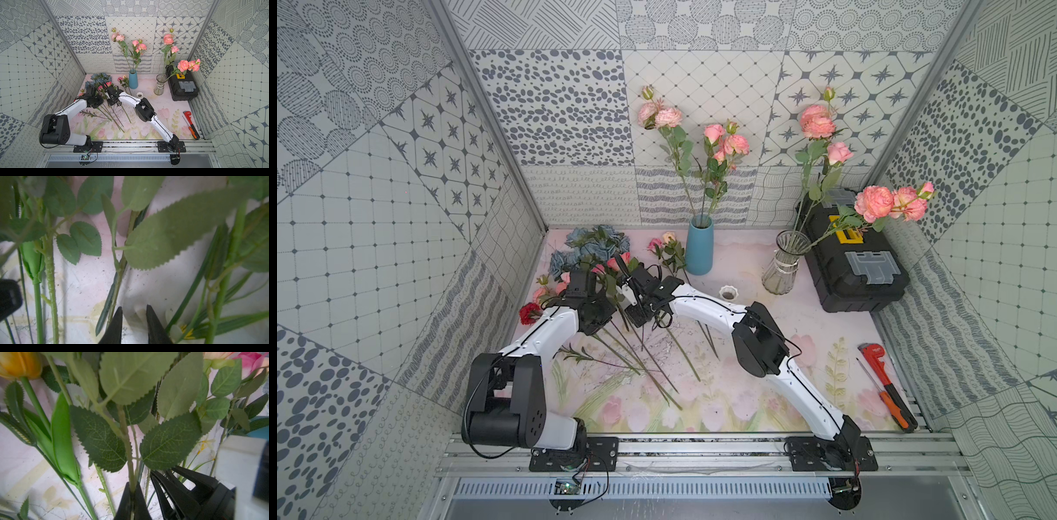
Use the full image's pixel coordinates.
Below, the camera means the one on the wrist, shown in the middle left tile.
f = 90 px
i need the depth for the thin stem seen at (114, 297)
[A] 19.2cm [B] 2.4cm [C] 4.9cm [D] 9.7cm
[D]
Depth of the spot at pixel (91, 304) from the viewer?
[A] 19.2cm [B] 3.3cm [C] 10.7cm [D] 6.0cm
[C]
how far away is the spot at pixel (110, 289) from the camera in this shot
[A] 2.9cm [B] 5.4cm [C] 10.1cm
[C]
camera to the spot at pixel (178, 315) distance pls
[A] 15.4cm [B] 9.0cm
[B]
Which is farther away in this picture, the spot at pixel (85, 321) or the spot at pixel (226, 305)?
[A] the spot at pixel (226, 305) [B] the spot at pixel (85, 321)
[B]
